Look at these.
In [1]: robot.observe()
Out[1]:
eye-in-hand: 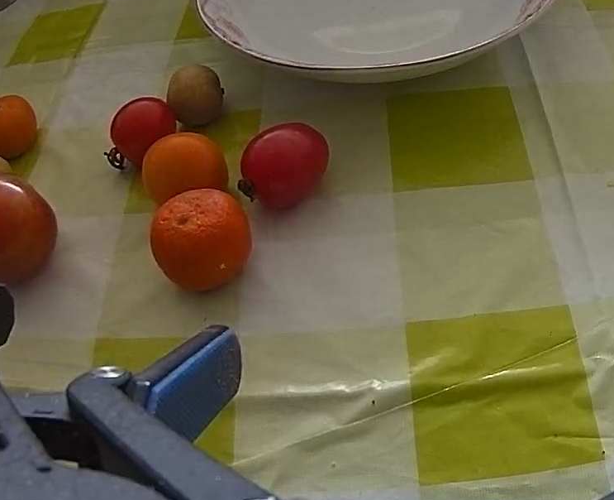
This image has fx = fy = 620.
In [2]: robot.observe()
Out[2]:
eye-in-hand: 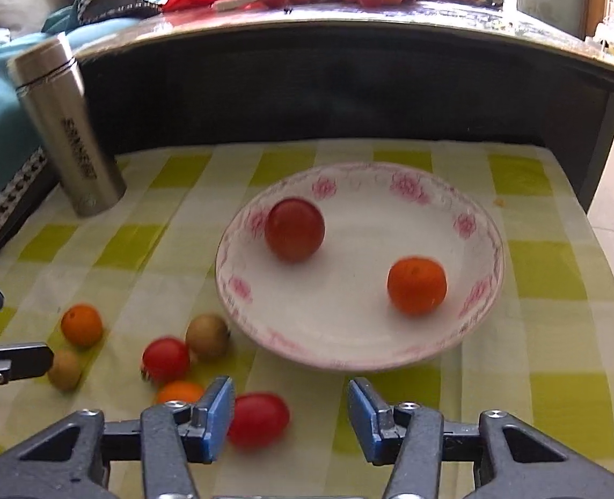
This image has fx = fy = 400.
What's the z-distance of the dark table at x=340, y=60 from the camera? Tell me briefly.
Looks like 0.343 m.
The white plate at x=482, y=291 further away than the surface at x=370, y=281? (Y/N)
N
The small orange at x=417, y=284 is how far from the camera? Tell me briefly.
Depth: 0.221 m.
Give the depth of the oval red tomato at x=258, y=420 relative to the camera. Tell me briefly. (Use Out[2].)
Around 0.184 m.
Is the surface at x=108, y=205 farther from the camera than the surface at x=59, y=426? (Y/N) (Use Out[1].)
Y
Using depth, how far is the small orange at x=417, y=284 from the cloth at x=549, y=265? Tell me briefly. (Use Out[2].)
Estimated: 0.122 m.
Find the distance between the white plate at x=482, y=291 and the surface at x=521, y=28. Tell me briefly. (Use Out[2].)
Around 0.322 m.
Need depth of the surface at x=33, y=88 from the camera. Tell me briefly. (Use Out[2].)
Roughly 0.273 m from the viewpoint.
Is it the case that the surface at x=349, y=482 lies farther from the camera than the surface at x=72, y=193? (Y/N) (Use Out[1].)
N
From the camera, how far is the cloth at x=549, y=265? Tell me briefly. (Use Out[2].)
Depth: 0.255 m.
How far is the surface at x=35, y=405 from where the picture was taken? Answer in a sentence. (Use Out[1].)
It's about 0.086 m away.
